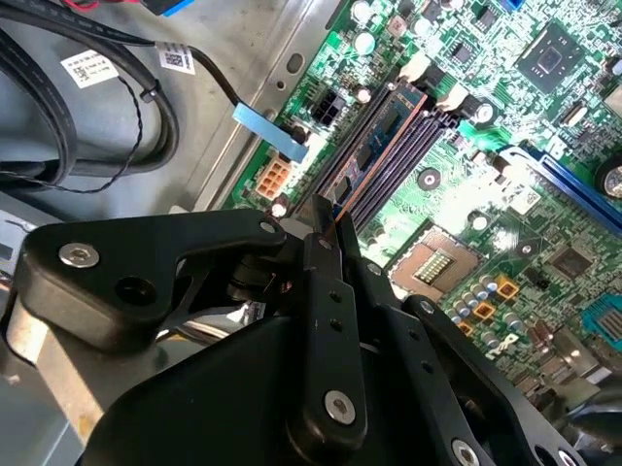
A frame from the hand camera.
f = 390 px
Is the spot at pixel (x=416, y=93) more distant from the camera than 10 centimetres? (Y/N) Y.
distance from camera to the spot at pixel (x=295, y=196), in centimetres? 19.1 centimetres.
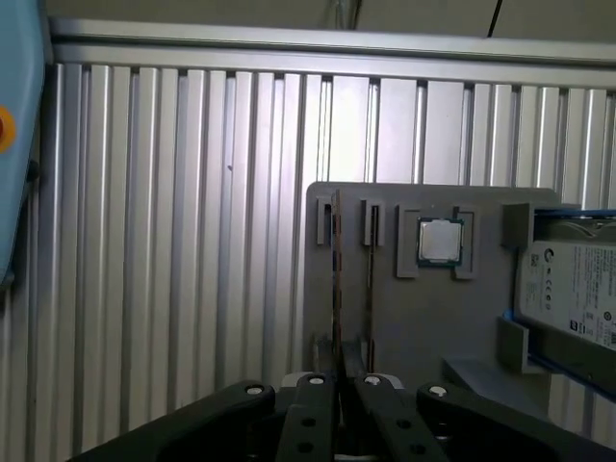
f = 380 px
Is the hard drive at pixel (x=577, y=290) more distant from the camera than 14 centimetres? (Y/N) Y.
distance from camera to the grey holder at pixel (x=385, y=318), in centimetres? 31.0 centimetres.
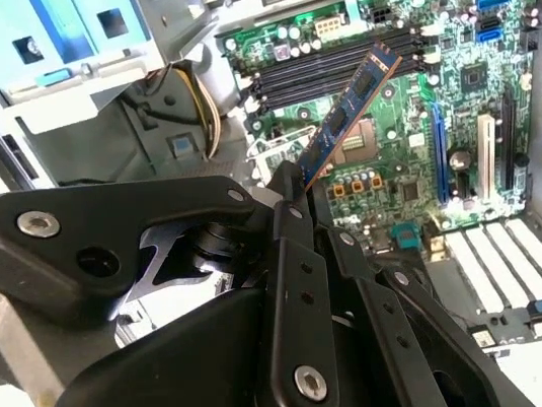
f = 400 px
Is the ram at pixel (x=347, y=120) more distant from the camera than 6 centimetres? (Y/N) Y.
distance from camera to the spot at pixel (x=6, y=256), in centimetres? 6.4 centimetres.
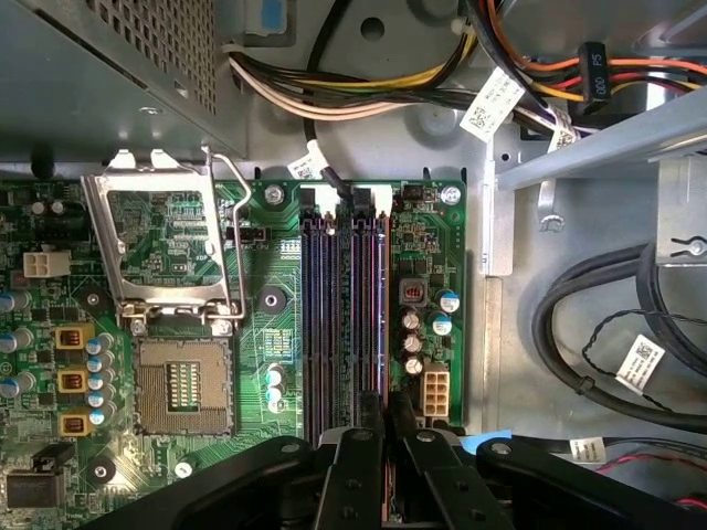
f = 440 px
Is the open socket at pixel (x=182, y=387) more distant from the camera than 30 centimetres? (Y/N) N.
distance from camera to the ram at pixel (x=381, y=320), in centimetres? 16.8 centimetres.
